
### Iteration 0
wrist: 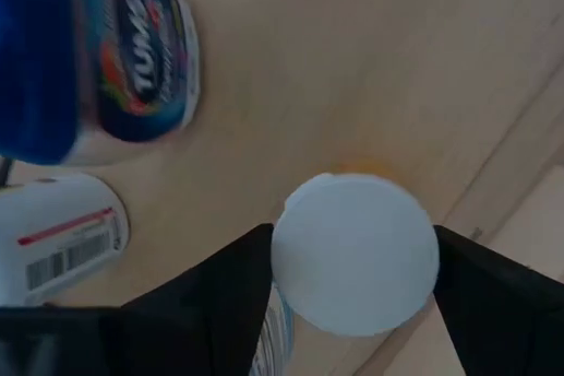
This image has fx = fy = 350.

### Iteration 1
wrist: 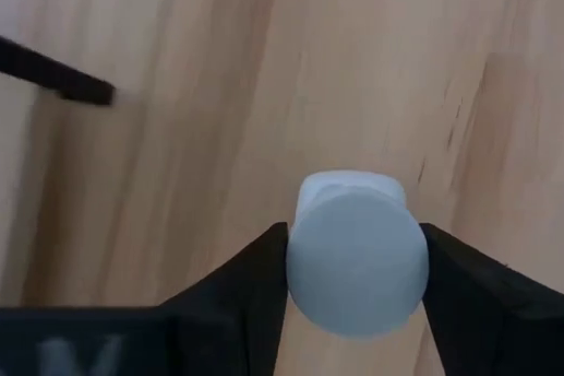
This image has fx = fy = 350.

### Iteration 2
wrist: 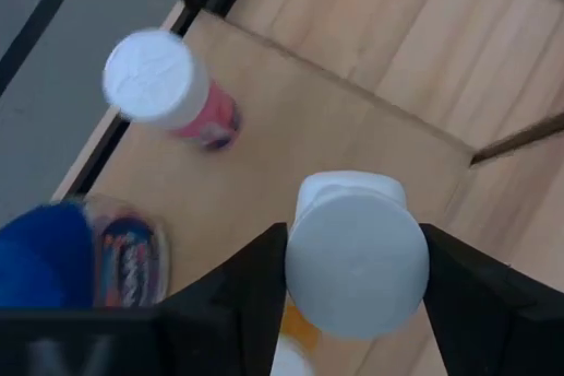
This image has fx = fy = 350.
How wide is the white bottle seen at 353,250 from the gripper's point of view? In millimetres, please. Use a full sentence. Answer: Width-wise, the white bottle seen at 353,250 comes in at 37 mm.
